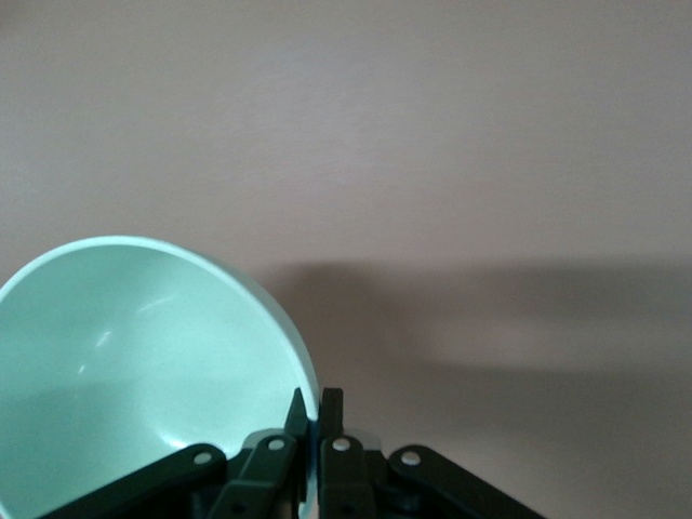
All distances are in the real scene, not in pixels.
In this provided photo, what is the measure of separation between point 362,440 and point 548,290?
5.79 inches

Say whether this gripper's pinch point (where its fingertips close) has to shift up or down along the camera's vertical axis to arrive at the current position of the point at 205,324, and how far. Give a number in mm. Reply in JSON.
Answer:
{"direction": "up", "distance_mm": 32}

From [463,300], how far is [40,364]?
7.93 inches

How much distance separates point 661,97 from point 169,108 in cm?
27.3

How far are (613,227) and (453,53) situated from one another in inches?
4.86

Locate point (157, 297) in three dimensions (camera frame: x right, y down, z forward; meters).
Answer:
(-0.082, 0.016, 0.178)

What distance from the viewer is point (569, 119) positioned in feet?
0.70

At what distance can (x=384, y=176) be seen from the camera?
0.780 ft

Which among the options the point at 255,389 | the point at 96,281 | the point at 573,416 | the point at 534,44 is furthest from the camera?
the point at 573,416

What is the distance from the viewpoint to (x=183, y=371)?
190 millimetres

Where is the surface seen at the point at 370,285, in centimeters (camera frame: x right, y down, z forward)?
(1.3, 1.5, 24.8)

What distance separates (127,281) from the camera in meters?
0.17

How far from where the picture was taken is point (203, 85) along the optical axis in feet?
0.84

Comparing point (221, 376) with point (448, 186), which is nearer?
point (221, 376)

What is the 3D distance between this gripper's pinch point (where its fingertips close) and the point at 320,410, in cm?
2.5

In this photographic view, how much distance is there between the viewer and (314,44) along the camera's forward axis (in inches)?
9.31

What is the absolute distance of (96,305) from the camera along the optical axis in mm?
169

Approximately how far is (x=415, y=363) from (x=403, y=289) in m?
0.05

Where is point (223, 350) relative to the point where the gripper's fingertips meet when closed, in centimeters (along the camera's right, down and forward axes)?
(-4.5, -2.0, 2.3)

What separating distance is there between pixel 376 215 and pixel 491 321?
88 mm

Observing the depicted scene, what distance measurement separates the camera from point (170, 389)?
0.19 m

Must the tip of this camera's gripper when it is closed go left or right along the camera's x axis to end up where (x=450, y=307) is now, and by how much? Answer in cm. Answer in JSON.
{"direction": "right", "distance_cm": 6.9}

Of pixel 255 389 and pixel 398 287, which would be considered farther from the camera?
pixel 398 287

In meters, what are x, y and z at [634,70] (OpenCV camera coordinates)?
(0.140, -0.093, 0.203)

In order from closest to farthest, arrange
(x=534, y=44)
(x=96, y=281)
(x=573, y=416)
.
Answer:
(x=96, y=281) < (x=534, y=44) < (x=573, y=416)

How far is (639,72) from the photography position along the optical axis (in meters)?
0.20
